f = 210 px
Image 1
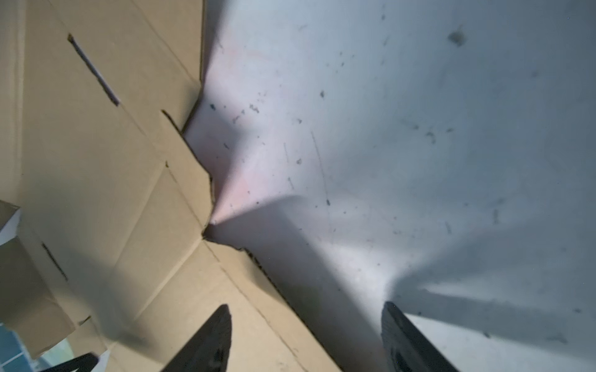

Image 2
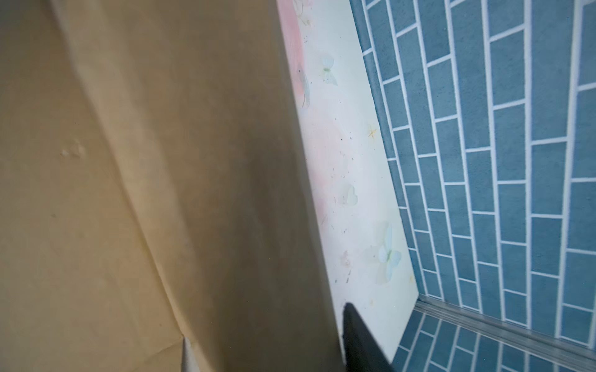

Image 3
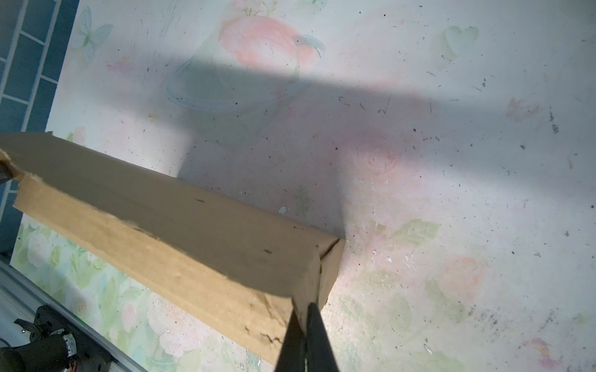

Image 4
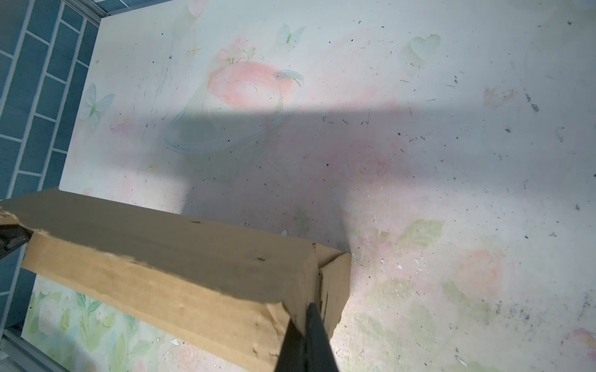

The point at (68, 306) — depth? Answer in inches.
16.3in
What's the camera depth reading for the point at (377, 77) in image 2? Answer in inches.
17.0in
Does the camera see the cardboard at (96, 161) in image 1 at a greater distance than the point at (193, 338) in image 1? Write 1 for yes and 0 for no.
1
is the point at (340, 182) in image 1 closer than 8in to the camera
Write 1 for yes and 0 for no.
1
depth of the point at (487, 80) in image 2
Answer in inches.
12.9in
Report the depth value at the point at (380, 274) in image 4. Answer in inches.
9.8in
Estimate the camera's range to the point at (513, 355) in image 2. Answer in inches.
18.4in
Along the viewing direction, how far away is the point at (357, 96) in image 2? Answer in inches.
15.2in
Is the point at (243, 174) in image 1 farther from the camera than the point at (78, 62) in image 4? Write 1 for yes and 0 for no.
0
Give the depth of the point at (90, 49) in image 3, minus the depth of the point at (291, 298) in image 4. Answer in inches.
13.6in
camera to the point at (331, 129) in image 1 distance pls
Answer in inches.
3.6in
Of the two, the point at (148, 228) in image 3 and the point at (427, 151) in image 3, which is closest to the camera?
the point at (148, 228) in image 3
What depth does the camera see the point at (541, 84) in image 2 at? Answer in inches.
11.6in
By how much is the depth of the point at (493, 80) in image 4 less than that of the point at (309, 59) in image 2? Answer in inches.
2.5in
